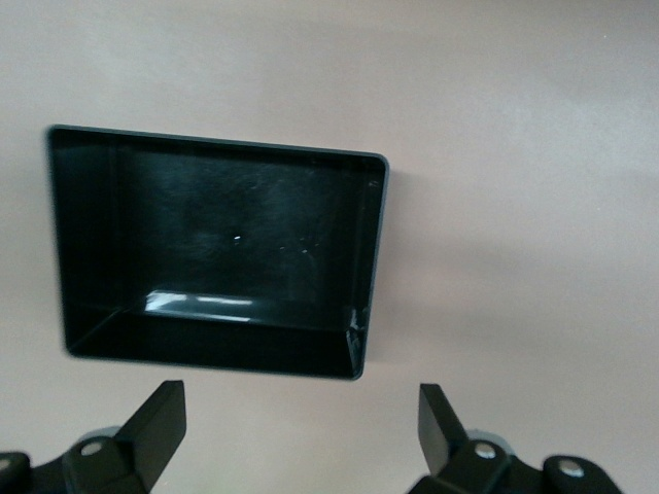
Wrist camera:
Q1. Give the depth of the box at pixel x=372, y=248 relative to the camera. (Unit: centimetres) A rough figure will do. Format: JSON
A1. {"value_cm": 43}

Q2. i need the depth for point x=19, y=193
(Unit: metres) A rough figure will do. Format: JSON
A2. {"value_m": 0.48}

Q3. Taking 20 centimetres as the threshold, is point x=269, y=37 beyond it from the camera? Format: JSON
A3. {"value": true}

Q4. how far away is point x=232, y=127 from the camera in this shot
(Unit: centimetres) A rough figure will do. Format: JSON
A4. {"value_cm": 46}

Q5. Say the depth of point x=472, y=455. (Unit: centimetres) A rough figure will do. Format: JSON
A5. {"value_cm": 10}

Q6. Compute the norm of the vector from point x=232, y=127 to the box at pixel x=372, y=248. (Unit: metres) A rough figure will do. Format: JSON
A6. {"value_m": 0.21}

